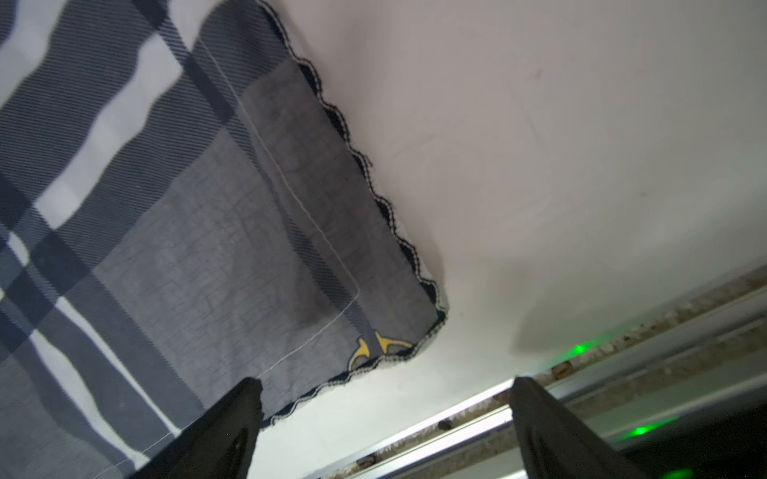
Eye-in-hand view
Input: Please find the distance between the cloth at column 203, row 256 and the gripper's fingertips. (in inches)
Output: 4
